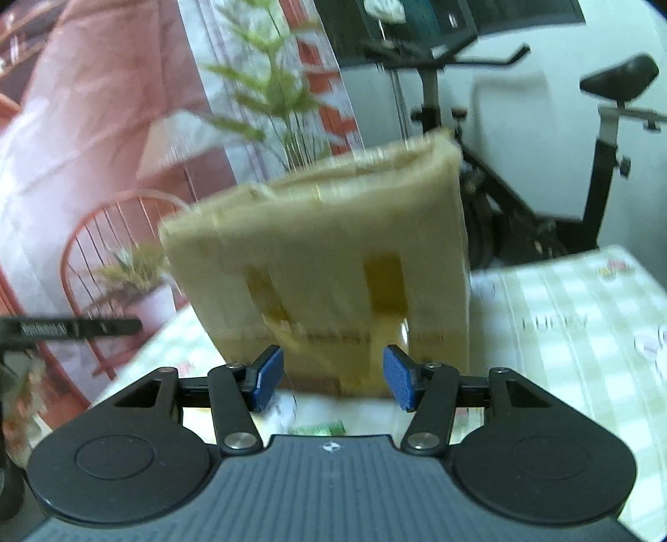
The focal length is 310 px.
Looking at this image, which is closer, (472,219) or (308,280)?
(308,280)

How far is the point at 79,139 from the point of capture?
1.568ft

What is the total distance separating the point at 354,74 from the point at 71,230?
1.207 meters

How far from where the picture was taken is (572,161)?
760 millimetres

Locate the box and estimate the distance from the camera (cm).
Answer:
[333, 259], 22.6 cm

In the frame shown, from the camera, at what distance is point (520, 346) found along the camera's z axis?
0.296 metres

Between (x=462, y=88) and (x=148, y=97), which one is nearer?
(x=148, y=97)

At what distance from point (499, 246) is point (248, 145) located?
83.0 centimetres

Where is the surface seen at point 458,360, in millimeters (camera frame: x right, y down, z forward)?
(109, 73, 241)

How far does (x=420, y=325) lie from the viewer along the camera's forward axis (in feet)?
0.766

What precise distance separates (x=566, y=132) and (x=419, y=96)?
64.6cm

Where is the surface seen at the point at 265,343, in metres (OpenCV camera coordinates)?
(-0.067, 0.072, 0.311)

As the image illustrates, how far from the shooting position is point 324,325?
26.6 cm

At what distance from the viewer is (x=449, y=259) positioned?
0.200 meters

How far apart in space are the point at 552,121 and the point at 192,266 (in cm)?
111.7

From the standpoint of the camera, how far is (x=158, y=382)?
0.078m

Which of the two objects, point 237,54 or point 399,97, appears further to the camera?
point 399,97

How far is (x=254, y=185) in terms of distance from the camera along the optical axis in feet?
1.442
